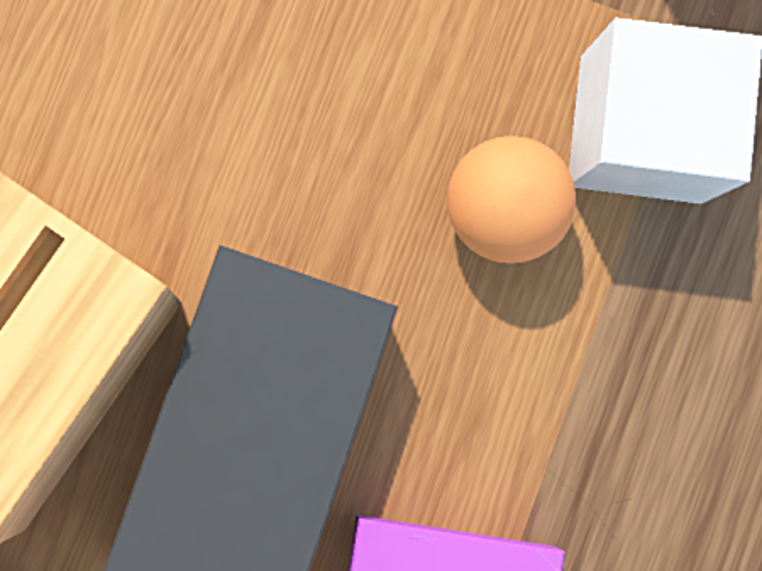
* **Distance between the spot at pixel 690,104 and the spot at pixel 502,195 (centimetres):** 6.6
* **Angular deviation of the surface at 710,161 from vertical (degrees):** 90
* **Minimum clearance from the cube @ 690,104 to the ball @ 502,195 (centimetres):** 0.4
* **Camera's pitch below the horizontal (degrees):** 83
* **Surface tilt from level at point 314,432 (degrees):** 0
